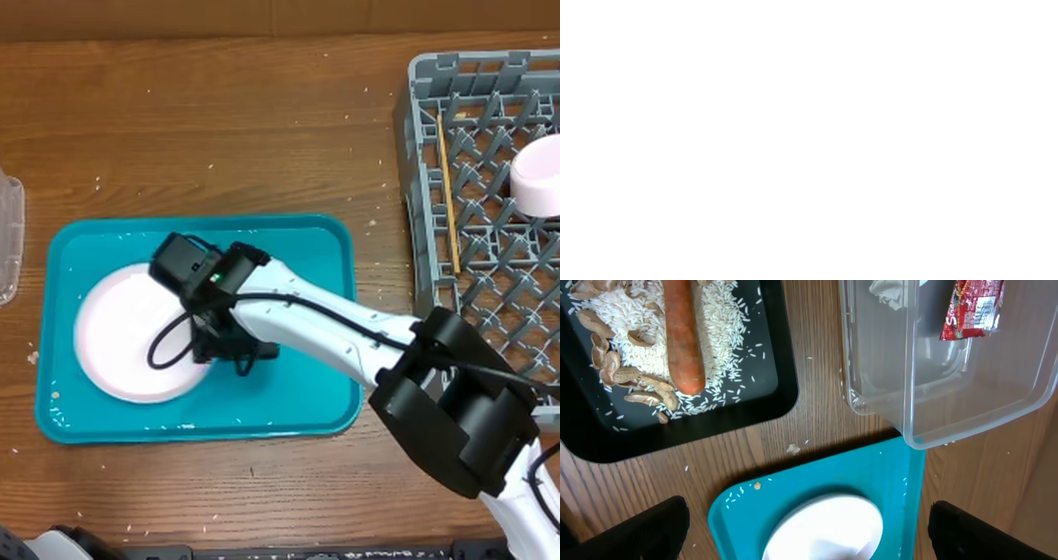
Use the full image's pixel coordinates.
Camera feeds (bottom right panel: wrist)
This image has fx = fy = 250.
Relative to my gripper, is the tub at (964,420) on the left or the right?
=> Right
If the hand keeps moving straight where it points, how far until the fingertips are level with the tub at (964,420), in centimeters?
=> Approx. 15.4 cm
